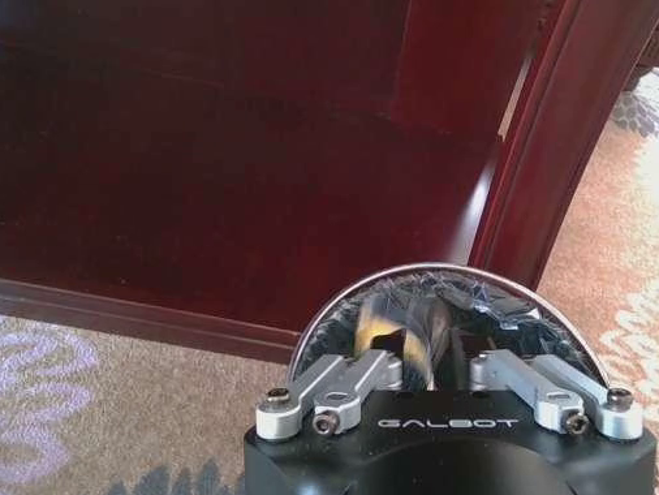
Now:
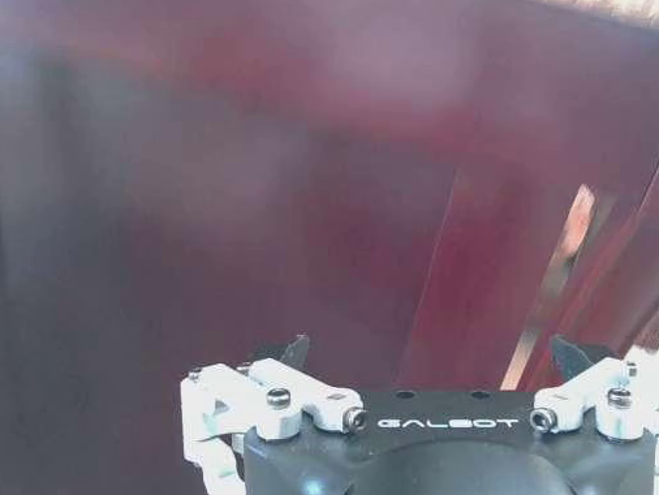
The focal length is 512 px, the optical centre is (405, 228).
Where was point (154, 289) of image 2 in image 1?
out of view
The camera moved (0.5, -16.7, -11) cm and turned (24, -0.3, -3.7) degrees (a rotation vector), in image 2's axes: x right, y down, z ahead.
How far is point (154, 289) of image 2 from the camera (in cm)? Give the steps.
Same point in image 1: out of view, so can't triangulate
Depth by eye ≈ 57.9 cm
